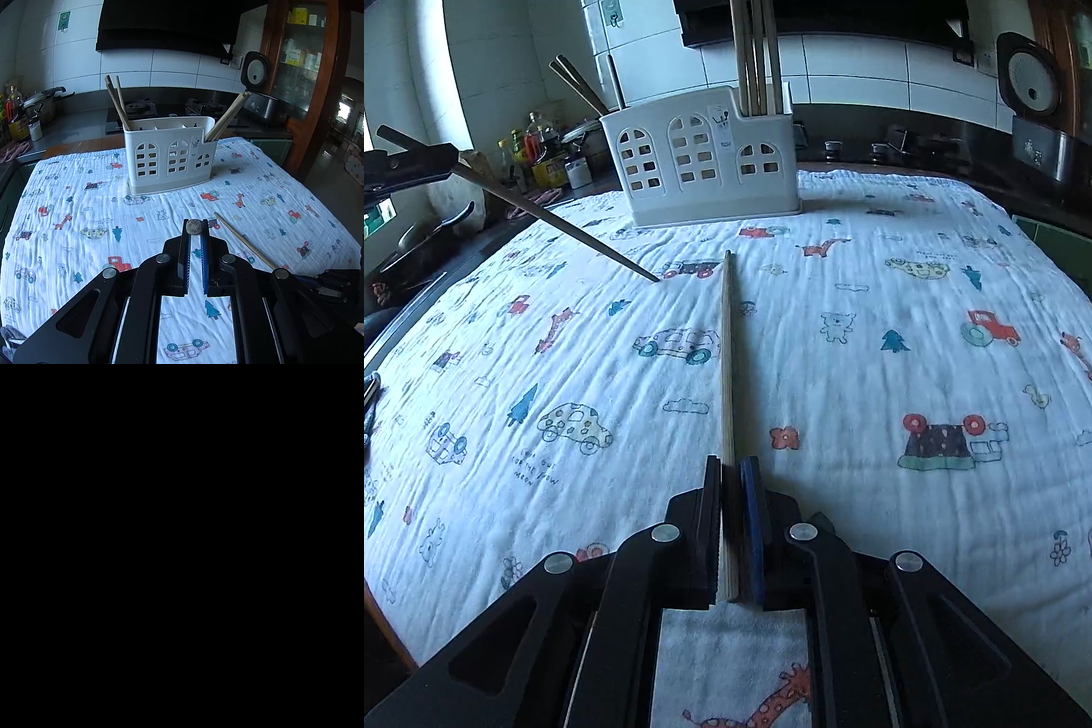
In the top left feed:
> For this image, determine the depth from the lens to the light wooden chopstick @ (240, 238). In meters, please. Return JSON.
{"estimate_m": 0.287}
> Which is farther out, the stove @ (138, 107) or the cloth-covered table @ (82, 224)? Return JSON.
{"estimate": "stove"}
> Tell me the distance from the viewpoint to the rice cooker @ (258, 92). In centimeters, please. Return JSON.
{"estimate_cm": 100.0}
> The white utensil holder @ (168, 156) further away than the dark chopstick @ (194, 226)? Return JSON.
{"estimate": true}
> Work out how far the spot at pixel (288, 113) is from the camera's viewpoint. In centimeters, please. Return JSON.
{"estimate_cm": 97.1}
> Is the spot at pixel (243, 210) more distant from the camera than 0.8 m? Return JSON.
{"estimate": false}
